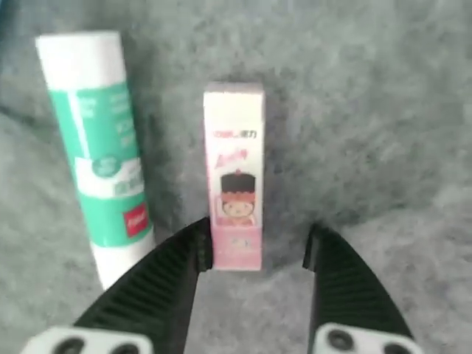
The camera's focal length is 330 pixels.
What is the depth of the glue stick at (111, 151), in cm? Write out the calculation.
Physical span ~ 2.0 cm
Edge pixels: (69, 163), (136, 144)
Span in pixels = sqrt((136 - 69)**2 + (163 - 144)**2) = 70 px
Distance from the camera = focal length * physical span / span in pixels = 330 * 2.0 / 70 = 9.4 cm
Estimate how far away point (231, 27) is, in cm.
9.5
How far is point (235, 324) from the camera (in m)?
0.144
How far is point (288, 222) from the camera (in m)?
0.122
